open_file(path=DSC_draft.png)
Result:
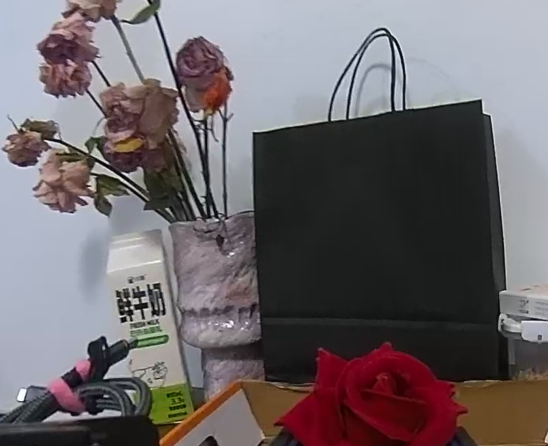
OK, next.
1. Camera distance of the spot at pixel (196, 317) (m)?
0.579
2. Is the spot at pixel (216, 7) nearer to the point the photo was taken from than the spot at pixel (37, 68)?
Yes
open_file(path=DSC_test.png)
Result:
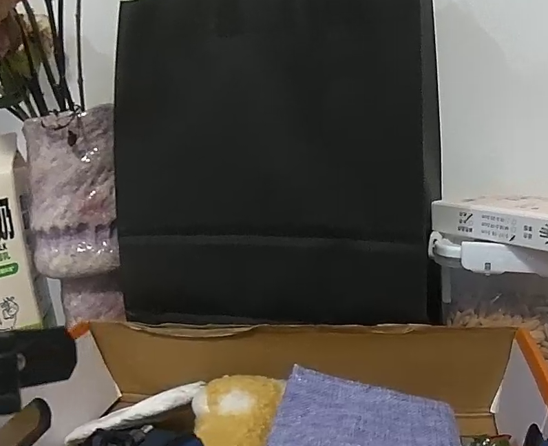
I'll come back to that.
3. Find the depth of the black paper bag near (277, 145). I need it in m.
0.350
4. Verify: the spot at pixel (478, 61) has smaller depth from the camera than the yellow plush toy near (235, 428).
No
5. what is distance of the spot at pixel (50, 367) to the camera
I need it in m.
0.159
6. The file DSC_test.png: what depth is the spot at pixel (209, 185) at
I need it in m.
0.379
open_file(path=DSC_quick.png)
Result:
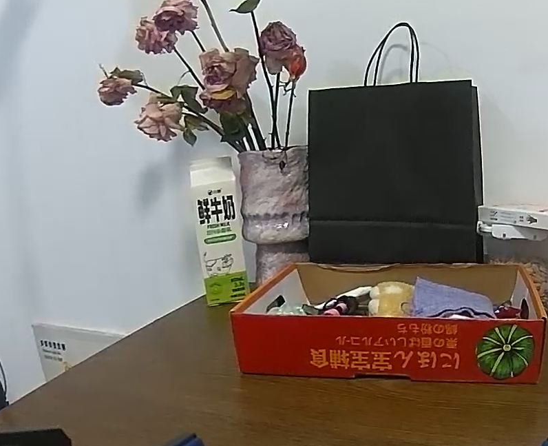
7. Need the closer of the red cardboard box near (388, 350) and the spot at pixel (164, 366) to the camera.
red cardboard box near (388, 350)
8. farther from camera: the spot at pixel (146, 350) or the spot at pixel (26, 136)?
spot at pixel (26, 136)
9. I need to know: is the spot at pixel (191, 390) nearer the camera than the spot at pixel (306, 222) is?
Yes
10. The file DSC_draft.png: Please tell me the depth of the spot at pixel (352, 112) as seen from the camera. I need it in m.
0.603
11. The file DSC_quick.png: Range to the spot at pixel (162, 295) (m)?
1.116
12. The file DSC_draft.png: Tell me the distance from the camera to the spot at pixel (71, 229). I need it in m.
0.895
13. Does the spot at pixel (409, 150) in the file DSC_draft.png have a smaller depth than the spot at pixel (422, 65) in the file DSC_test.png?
No
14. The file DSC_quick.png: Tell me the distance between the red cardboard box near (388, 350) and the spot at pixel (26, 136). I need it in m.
1.195
